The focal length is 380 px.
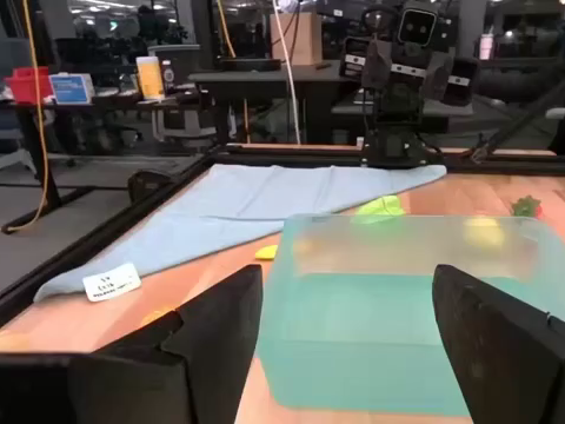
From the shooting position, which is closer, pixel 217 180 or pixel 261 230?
pixel 261 230

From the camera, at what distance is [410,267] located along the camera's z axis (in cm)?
39.4

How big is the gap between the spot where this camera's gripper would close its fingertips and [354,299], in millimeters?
267

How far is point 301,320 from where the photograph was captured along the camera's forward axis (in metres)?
0.34

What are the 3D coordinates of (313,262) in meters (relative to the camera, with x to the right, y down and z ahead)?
(0.034, 0.054, 0.408)

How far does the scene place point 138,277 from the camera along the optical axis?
41.5 centimetres

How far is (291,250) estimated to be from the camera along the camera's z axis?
381mm

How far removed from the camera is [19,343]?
29.4 centimetres

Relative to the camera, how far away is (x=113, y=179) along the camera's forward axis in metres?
3.34

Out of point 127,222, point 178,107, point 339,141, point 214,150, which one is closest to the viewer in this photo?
point 127,222

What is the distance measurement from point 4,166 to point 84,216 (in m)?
1.54

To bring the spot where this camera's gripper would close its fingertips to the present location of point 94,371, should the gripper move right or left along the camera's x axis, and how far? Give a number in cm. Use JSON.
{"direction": "left", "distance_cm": 3.9}

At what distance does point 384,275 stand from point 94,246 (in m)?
0.35

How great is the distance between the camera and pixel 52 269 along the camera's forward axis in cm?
42.3

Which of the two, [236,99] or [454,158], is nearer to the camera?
[454,158]

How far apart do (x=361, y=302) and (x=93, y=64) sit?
13.209 ft

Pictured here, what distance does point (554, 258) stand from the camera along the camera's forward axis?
32.1 cm

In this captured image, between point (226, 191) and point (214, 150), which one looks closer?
point (226, 191)

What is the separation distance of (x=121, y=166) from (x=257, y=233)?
3529mm

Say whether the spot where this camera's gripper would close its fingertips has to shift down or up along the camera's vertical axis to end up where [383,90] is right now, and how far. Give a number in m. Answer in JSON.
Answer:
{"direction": "up", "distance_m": 0.194}

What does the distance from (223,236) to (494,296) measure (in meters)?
0.44

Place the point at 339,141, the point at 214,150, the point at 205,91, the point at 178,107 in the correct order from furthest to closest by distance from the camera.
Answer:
the point at 178,107 → the point at 205,91 → the point at 339,141 → the point at 214,150

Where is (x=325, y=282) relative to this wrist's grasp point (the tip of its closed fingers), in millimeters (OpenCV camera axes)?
(25, 52, 285)

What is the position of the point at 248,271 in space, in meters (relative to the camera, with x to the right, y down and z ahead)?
(-0.008, 0.015, 0.100)

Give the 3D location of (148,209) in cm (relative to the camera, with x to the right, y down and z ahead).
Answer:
(-19.7, -0.4, 58.5)

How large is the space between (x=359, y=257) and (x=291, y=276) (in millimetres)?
76

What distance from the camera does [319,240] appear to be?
0.40 meters
